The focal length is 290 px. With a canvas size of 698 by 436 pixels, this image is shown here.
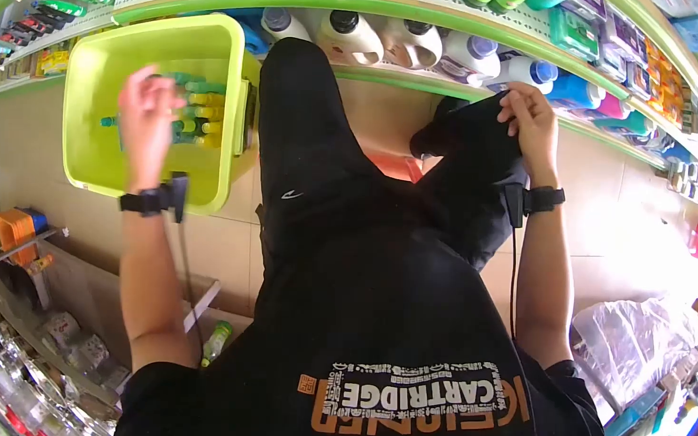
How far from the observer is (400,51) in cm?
62.0

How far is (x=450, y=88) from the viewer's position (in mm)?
759

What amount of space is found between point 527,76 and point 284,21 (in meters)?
0.608

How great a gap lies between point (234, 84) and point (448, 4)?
1.276ft

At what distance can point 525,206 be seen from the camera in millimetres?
399

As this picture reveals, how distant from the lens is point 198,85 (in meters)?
0.524

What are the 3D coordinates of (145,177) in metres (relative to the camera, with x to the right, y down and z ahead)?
(-0.257, -0.045, 0.302)

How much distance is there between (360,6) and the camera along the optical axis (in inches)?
15.18

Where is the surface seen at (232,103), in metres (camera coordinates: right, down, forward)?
(-0.191, -0.188, 0.426)

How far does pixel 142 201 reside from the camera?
0.298 meters

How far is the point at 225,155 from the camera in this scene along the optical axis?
1.486 feet

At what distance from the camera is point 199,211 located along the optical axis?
1.581 ft

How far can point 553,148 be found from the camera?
1.152 ft

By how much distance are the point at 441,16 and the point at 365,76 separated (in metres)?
0.440

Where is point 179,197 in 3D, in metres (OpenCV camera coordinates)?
(-0.231, -0.024, 0.351)

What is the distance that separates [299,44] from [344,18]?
0.461 feet
